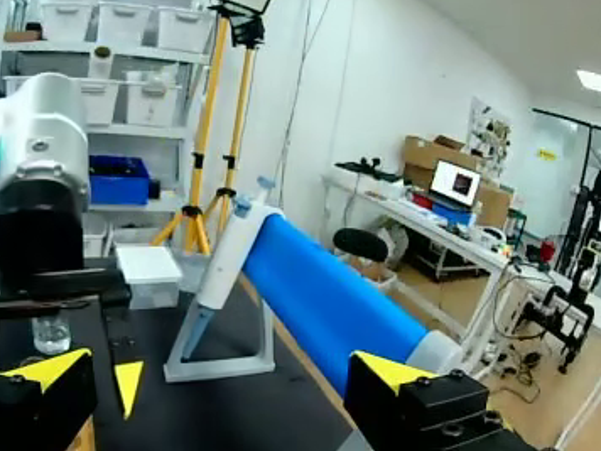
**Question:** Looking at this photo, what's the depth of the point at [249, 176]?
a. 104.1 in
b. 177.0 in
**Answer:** a

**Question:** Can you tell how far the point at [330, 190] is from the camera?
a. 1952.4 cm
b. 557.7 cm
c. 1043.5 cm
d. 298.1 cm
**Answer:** d

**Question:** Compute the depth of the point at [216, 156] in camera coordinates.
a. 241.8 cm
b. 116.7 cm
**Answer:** a

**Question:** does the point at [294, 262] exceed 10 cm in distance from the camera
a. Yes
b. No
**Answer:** a

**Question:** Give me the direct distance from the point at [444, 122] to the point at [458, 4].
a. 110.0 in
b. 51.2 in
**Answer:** b

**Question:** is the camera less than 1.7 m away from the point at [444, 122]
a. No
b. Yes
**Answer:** a

